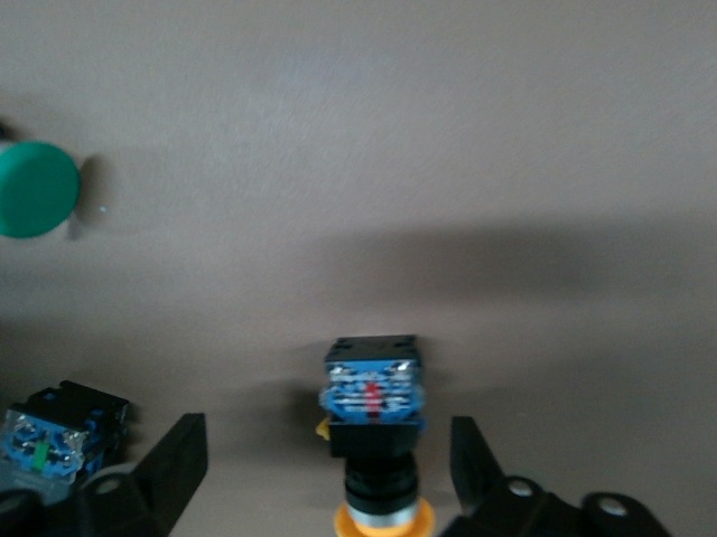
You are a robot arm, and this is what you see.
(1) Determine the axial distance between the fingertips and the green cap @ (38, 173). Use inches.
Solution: 0.2 in from the fingertips.
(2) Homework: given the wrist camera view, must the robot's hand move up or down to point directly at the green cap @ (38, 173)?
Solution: Up, in the image.
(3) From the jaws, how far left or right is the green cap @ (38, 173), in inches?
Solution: 4.2 in to the left, approximately.
